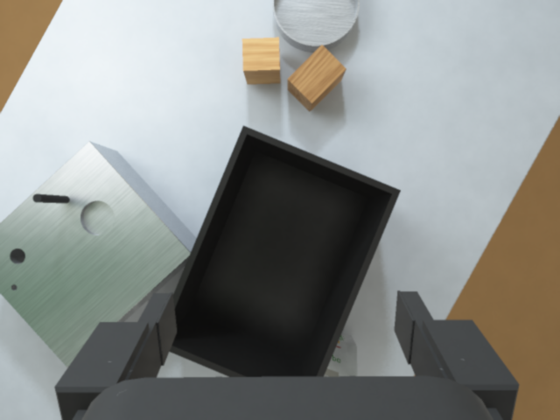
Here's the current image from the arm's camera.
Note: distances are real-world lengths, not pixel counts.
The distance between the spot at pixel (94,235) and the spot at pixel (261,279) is 7.4 inches.
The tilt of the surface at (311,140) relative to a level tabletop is 0°.
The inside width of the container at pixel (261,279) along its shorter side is 5.6 inches.
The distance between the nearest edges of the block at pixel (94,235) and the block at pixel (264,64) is 6.6 inches.
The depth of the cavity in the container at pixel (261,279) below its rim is 4.5 inches.
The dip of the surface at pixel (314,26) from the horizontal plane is 0°.
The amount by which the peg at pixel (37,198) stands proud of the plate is 2.0 inches.
